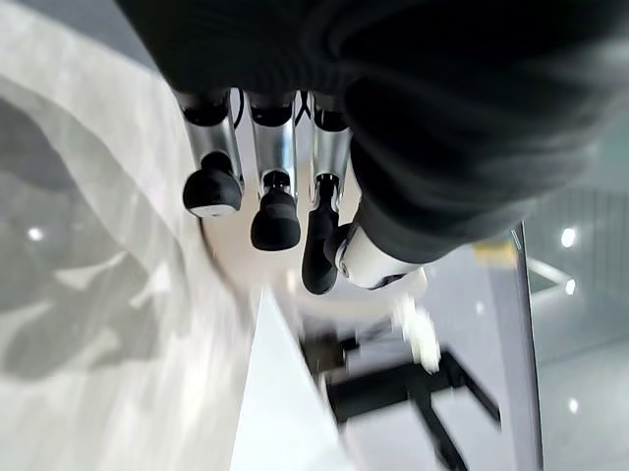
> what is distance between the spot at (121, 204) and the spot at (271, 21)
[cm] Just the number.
8.6
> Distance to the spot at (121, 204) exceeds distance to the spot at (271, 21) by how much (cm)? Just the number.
5.6
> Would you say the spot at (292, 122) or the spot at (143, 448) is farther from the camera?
spot at (292, 122)
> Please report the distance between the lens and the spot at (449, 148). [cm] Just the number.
5.2
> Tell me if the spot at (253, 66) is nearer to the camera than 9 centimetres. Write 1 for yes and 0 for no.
1
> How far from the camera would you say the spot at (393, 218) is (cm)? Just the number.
6.8
